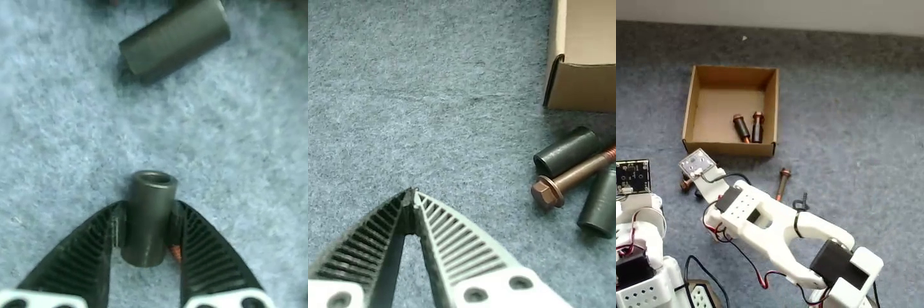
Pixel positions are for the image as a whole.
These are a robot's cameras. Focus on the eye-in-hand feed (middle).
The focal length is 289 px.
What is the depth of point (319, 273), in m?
0.081
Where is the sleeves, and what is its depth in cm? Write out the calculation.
Location: (566, 151)
Endpoints: (558, 140), (574, 165)
Apparent size = sqrt((574 - 558)**2 + (165 - 140)**2) = 30 px
Physical size ~ 1.7 cm
Depth = focal length * physical size / apparent size = 289 * 1.7 / 30 = 16.4 cm
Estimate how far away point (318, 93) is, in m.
0.256
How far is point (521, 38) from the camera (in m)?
0.229
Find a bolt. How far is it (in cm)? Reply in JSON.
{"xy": [576, 177], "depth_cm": 16.6}
